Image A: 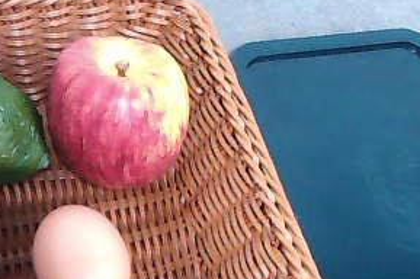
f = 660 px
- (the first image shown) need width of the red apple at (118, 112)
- 6.9 centimetres
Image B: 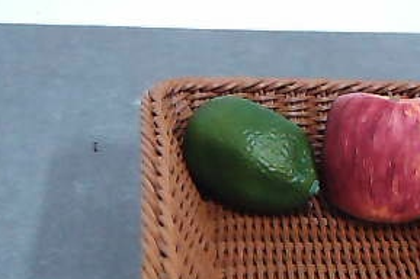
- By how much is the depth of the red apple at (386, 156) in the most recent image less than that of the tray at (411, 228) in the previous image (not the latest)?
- 8.0 centimetres
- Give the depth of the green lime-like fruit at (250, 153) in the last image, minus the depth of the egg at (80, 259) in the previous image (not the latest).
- 4.9 centimetres
